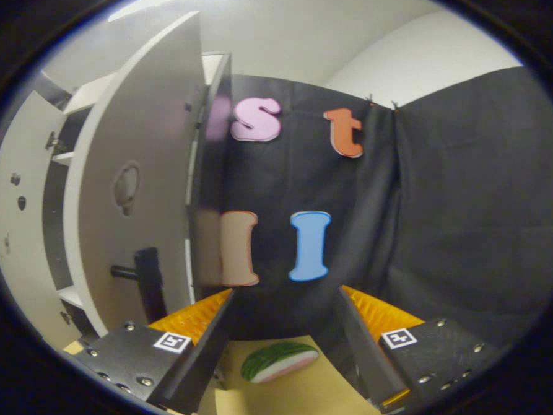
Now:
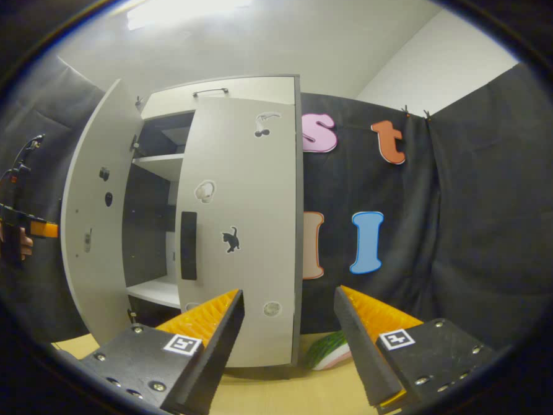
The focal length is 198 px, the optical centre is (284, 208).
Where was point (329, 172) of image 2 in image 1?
[267, 165]
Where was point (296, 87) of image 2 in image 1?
[221, 65]
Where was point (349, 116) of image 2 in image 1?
[300, 101]
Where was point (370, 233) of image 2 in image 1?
[314, 236]
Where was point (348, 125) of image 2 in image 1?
[296, 111]
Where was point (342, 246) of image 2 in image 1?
[279, 251]
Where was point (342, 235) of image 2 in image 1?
[279, 238]
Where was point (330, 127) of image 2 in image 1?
[275, 113]
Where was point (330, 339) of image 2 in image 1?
[268, 353]
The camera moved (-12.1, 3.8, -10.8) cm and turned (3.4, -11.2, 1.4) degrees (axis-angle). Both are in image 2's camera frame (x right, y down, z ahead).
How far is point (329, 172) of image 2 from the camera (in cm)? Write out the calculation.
Same point in image 1: (267, 165)
Lens distortion: too large to triangulate
Depth by eye ≈ 81.2 cm
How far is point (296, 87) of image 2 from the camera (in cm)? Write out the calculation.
Same point in image 1: (221, 65)
Lens distortion: too large to triangulate
Depth by eye ≈ 49.4 cm
